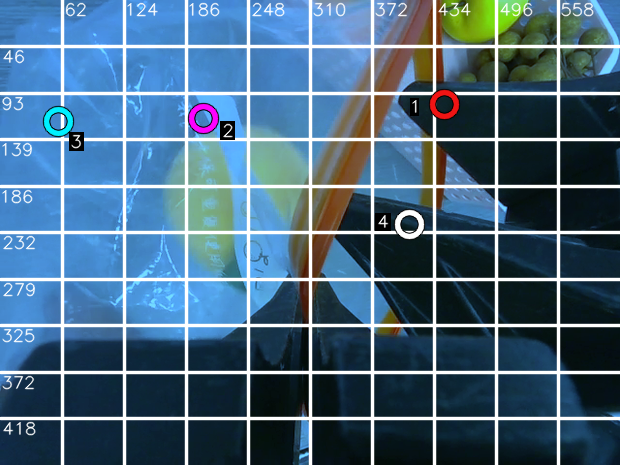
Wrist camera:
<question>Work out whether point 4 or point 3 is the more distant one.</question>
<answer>Point 3.</answer>
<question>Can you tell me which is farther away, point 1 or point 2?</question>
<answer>Point 2.</answer>
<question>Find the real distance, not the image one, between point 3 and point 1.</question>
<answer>26.8 centimeters.</answer>
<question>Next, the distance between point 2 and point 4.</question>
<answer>25.3 centimeters.</answer>
